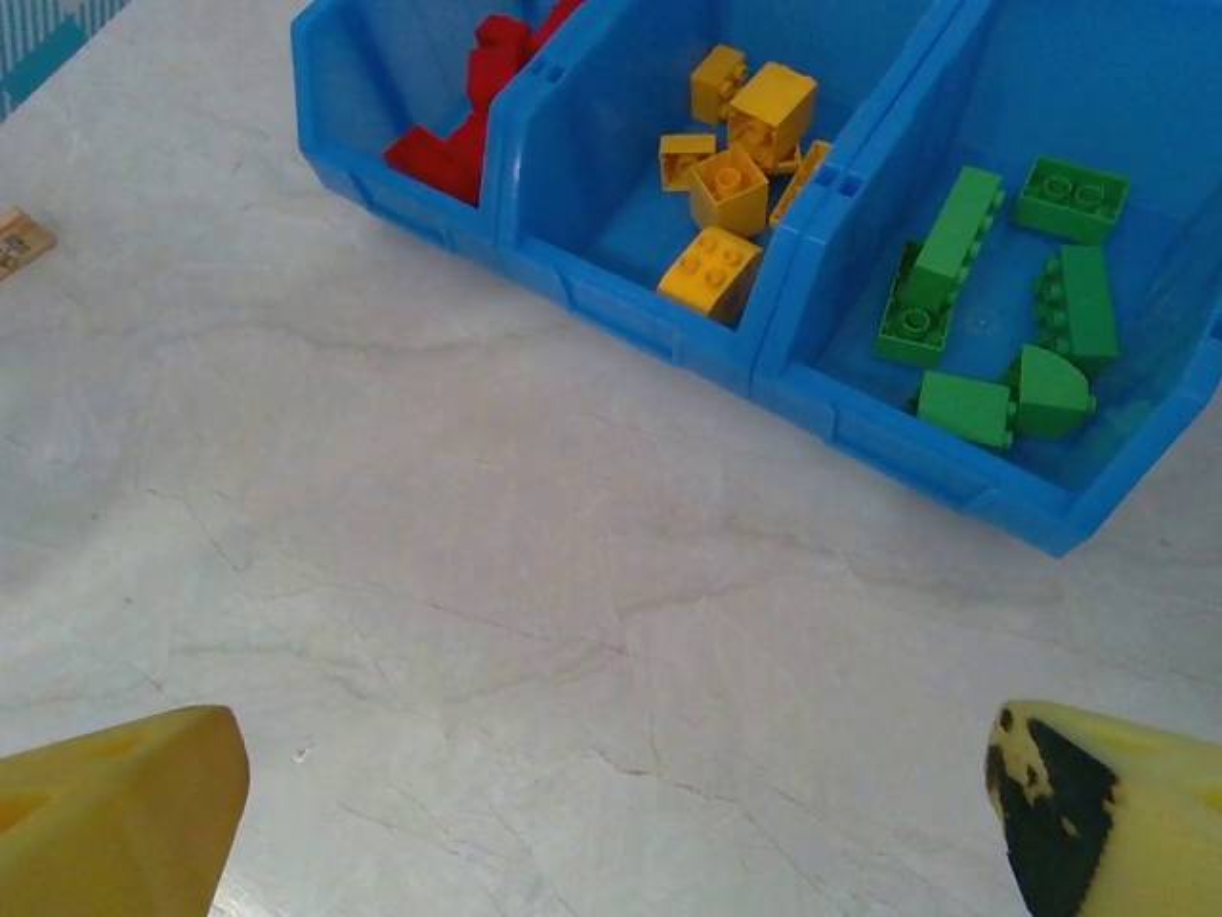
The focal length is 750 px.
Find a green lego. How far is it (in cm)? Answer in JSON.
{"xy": [1072, 201], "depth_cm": 39.9}
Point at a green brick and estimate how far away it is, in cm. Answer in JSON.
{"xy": [969, 211], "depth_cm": 35.6}
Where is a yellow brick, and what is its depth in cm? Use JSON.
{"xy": [718, 77], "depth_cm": 44.9}
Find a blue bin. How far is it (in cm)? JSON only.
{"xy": [936, 86], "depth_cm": 33.2}
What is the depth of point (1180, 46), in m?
0.339
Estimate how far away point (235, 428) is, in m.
0.435
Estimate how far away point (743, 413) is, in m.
0.395
